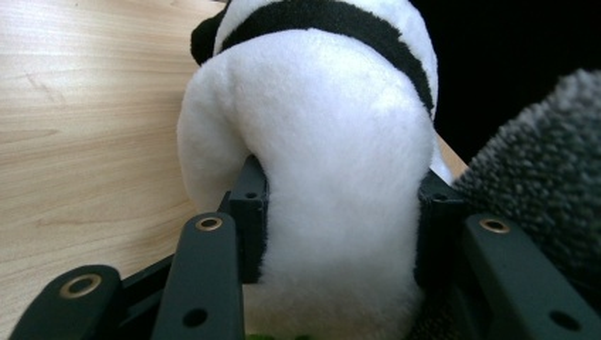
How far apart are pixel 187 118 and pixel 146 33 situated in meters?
0.242

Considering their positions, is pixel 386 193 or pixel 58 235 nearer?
pixel 386 193

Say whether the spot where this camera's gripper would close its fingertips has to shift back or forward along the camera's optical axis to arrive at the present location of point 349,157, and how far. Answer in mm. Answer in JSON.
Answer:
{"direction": "back", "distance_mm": 29}

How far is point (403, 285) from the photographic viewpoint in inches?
3.32

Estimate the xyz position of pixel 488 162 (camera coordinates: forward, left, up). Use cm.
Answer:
(8.1, -5.0, 0.2)

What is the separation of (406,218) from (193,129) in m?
0.071

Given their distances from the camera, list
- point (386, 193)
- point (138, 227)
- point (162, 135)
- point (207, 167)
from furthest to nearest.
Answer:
point (162, 135), point (138, 227), point (207, 167), point (386, 193)

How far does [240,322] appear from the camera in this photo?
1.95 inches

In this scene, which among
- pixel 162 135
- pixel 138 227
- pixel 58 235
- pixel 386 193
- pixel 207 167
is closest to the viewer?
pixel 386 193

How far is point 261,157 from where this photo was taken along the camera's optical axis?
89 millimetres

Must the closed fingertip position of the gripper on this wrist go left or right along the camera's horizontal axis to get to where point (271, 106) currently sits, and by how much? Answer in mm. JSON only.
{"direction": "left", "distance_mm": 18}

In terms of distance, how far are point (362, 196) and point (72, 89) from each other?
0.221 meters

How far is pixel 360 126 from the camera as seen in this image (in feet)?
0.273

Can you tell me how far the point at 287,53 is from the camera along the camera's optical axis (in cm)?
8.8

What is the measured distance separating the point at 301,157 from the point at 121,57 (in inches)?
9.37

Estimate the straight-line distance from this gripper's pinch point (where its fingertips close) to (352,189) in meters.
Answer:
0.029

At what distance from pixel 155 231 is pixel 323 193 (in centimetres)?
13.4

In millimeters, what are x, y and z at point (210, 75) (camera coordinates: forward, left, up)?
(94, 28, 29)

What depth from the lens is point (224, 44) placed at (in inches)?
5.01

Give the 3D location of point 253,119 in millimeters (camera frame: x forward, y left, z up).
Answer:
(89, 14, 15)

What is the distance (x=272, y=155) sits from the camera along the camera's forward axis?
0.087 metres

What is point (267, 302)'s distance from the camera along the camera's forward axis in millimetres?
88

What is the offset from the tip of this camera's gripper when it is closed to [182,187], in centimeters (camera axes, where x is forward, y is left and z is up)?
(9.4, 8.9, -1.0)

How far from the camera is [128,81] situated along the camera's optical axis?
0.781 feet

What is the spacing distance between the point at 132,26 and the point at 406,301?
1.038ft

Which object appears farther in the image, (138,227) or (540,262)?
(138,227)

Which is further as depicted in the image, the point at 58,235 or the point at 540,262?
the point at 58,235
